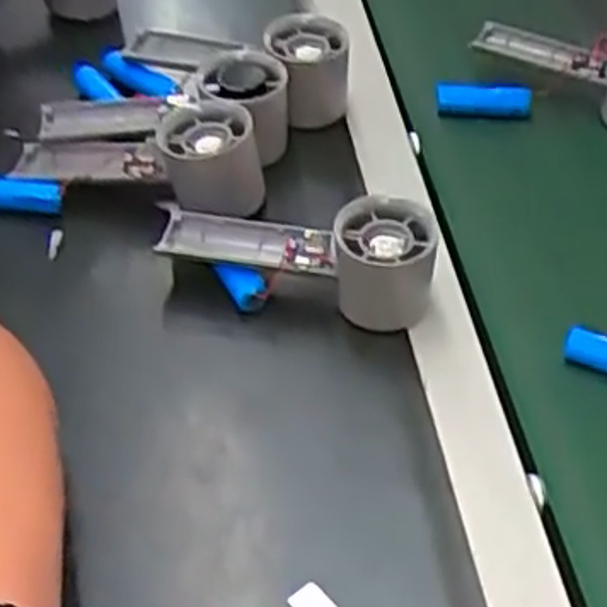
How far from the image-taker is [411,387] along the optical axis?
54.3 centimetres

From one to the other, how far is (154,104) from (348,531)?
0.31 meters

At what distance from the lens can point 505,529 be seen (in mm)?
478

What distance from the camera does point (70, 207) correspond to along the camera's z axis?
2.038ft

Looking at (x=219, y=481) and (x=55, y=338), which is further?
(x=55, y=338)

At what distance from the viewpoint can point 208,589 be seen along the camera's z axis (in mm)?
460

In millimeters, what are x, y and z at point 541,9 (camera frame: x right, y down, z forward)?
(224, -276, 946)

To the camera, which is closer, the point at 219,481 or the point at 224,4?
the point at 219,481

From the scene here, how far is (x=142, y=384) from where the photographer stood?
562 mm

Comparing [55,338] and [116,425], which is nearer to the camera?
[116,425]

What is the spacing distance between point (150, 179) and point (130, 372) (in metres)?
0.12

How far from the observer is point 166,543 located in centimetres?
47.9

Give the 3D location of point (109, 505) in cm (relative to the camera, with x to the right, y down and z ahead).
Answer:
(-9.6, 10.0, 49.6)

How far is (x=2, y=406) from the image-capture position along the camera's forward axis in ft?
1.33

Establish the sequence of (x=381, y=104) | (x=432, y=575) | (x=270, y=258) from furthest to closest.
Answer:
1. (x=381, y=104)
2. (x=270, y=258)
3. (x=432, y=575)

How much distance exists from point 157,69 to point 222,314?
0.20m

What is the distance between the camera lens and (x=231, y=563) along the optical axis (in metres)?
0.47

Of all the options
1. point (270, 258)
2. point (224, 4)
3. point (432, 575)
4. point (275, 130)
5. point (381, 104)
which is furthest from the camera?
point (224, 4)

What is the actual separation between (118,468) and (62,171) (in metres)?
0.21

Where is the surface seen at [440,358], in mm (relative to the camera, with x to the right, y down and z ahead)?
(77, 31, 558)

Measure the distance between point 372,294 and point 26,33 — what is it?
1.351 feet

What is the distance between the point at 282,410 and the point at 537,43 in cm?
35.6

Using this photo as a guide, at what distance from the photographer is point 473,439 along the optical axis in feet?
1.70
